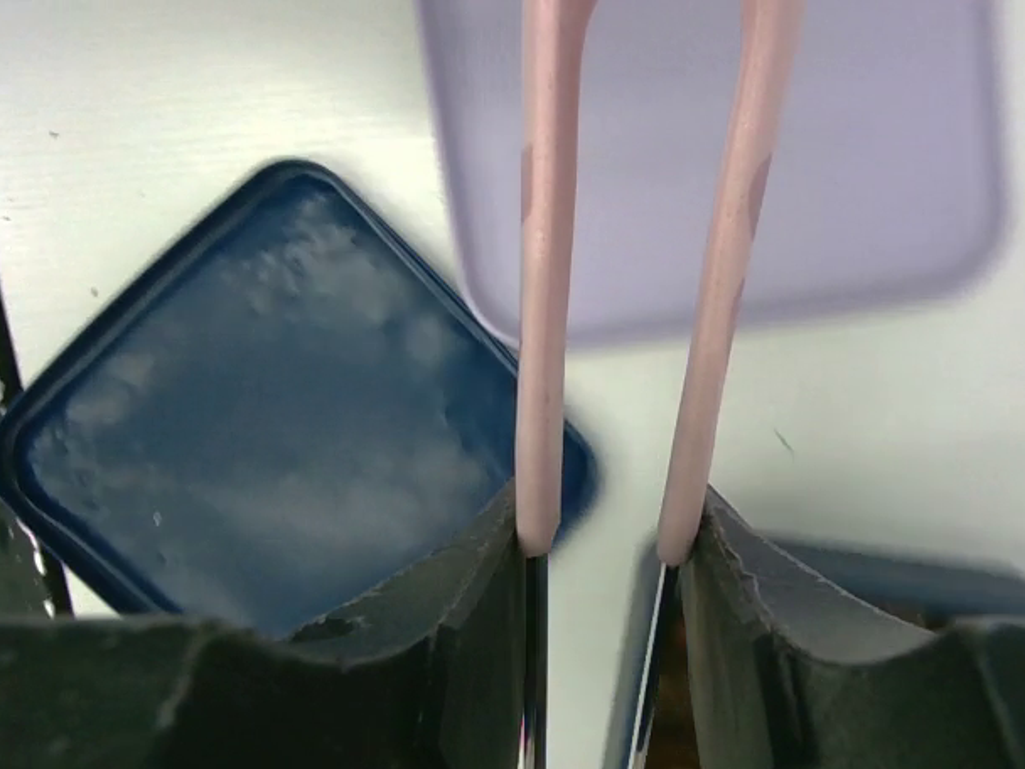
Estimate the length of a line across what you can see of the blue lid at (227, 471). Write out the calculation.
Actual span ~ 19.2 cm
Endpoints: (99, 594), (433, 277)
Span in the image = sqrt((433 - 99)**2 + (594 - 277)**2) = 460 px
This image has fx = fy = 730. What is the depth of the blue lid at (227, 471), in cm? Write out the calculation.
Depth = focal length * actual span / span in the image = 730 * 19.2 / 460 = 30.5 cm
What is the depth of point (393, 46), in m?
0.28
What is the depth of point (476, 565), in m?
0.10
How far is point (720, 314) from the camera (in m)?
0.10
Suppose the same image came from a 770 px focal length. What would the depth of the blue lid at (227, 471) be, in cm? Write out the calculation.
Depth = focal length * actual span / span in the image = 770 * 19.2 / 460 = 32.1 cm
